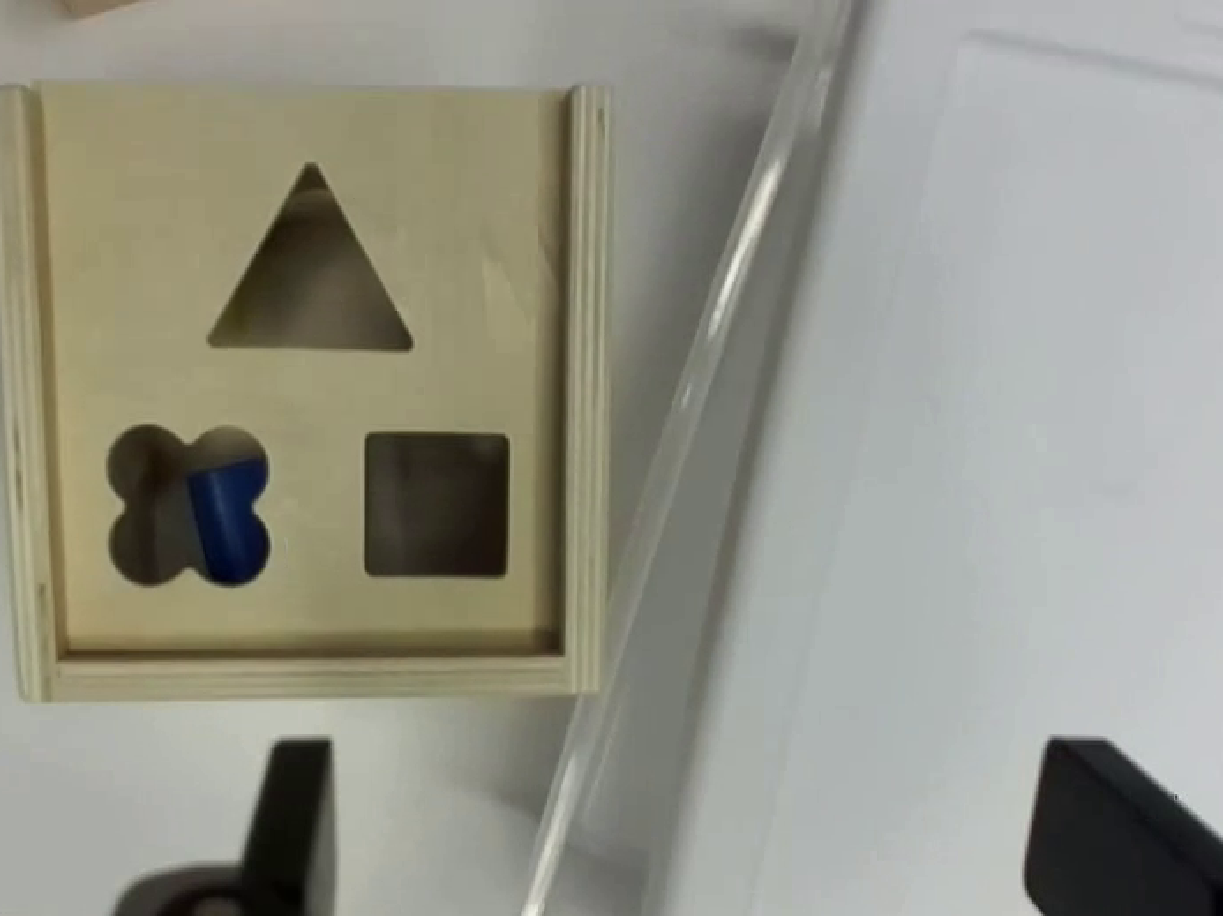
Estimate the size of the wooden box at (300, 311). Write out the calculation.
Physical span ~ 14.1 cm
Edges: (299, 89), (303, 696)
Span in the image = sqrt((303 - 299)**2 + (696 - 89)**2) = 607 px
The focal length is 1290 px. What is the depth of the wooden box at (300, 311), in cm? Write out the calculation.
Depth = focal length * physical span / span in the image = 1290 * 14.1 / 607 = 30.0 cm
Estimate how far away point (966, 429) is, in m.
0.331
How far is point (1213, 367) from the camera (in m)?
0.326
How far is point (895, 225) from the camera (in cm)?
32.1
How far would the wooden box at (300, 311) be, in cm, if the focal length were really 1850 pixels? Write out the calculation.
Depth = focal length * physical span / span in the image = 1850 * 14.1 / 607 = 43.0 cm
